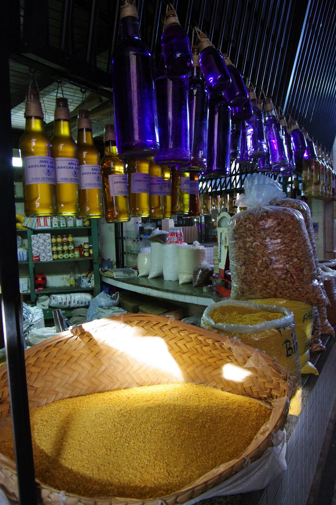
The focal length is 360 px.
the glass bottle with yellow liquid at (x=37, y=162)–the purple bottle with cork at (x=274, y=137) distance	110 centimetres
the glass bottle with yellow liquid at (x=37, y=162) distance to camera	80 centimetres
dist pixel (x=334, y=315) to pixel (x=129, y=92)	146 centimetres
